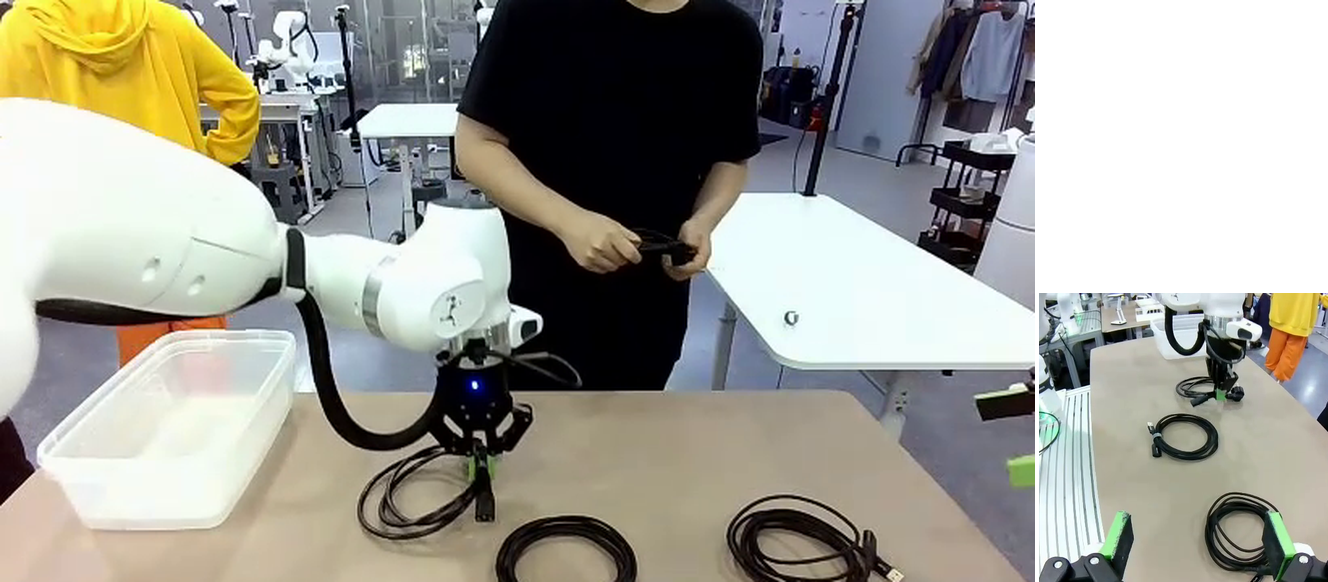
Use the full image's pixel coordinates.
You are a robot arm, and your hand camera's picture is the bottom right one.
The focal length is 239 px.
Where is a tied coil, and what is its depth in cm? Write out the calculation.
Position in the image: (1211, 441)
Edges: (1152, 437), (1218, 437)
Size in pixels = 1218 - 1152 = 66 px
Physical size: about 14.9 cm
Distance from the camera = focal length * physical size / size in pixels = 239 * 14.9 / 66 = 54.0 cm
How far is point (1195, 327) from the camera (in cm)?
92.7
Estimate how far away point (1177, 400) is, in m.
0.658
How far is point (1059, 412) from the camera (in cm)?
85.6
